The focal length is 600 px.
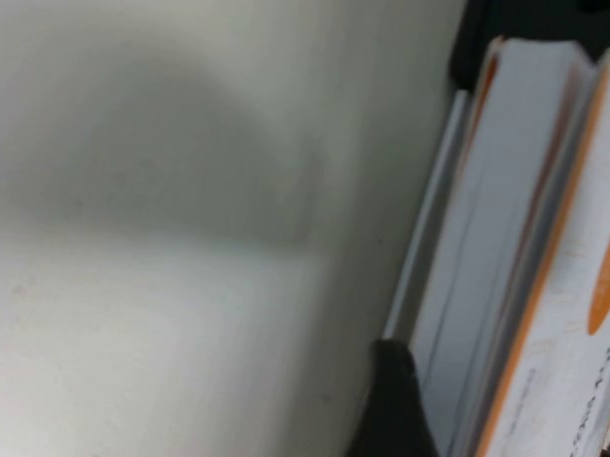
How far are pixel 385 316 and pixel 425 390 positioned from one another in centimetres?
7.8

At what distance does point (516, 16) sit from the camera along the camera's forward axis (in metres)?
0.192

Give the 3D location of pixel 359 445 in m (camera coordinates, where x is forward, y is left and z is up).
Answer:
(0.077, -0.007, -0.028)

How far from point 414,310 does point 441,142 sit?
5.8 cm

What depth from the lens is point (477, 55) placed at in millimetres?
193

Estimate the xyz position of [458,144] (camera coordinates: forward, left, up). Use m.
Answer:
(0.201, -0.051, 0.028)

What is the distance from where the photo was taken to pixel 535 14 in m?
0.193

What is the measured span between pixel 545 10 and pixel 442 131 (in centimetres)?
4.8

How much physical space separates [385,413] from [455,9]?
158 mm

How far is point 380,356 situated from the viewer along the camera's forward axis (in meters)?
0.103

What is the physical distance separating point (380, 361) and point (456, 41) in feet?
0.437

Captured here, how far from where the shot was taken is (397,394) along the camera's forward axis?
9.0 cm

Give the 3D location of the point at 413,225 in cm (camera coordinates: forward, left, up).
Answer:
(20.8, -3.7, 0.1)

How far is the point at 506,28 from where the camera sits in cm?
19.3

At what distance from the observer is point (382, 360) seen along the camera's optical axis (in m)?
0.101

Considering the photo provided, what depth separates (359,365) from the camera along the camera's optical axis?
0.198 metres

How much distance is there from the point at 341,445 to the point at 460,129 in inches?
4.36

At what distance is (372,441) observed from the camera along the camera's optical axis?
7.8 cm
